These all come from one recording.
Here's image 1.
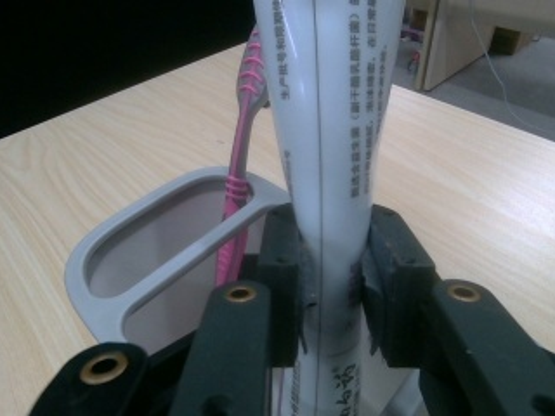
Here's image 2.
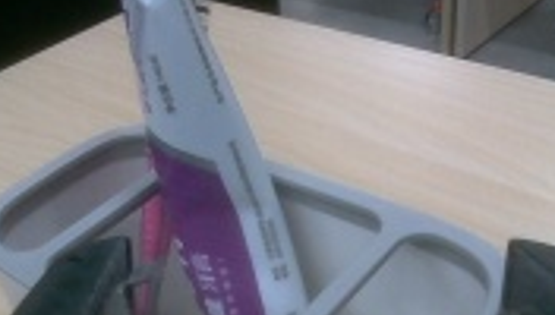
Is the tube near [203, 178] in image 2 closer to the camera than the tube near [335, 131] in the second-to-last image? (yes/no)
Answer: no
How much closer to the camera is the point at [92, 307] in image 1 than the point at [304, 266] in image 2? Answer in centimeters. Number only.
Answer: 10.1
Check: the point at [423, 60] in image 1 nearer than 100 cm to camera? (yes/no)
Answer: no
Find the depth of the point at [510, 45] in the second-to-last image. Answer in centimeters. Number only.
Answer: 183.4
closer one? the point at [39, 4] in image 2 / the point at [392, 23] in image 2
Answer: point at [39, 4] in image 2
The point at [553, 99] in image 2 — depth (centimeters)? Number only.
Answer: 44.3
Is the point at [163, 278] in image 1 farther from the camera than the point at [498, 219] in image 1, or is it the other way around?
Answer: point at [498, 219] in image 1
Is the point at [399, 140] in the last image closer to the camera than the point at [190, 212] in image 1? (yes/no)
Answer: no
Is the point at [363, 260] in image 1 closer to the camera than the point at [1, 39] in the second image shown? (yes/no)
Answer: yes
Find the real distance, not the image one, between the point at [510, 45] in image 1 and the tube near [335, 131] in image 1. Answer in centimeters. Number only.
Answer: 226.1
